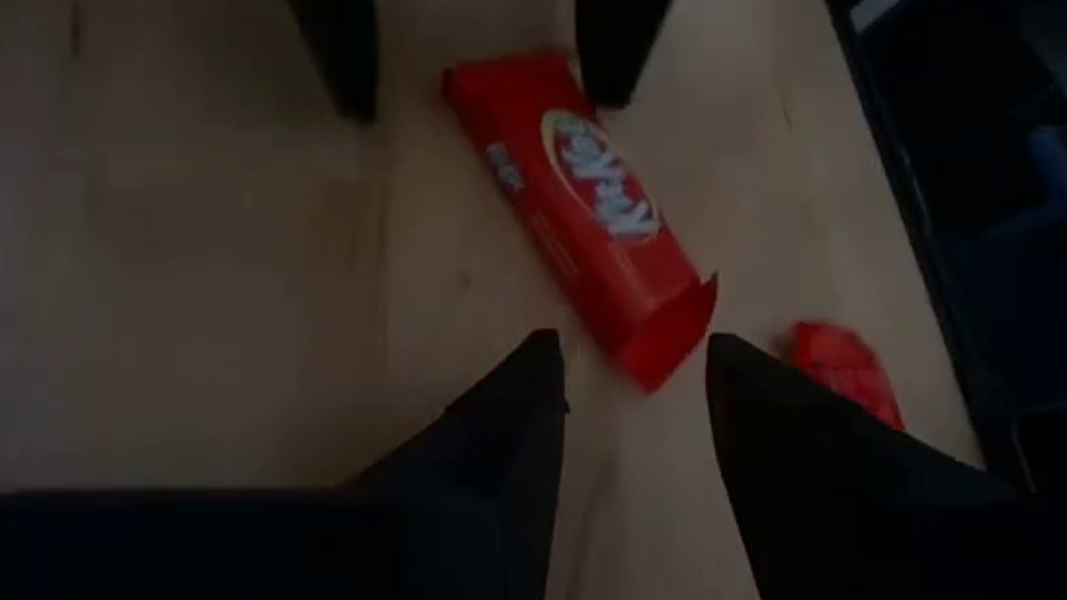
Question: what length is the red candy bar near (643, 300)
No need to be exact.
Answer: 8 cm.

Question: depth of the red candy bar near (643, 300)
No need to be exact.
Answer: Roughly 13 cm from the viewpoint.

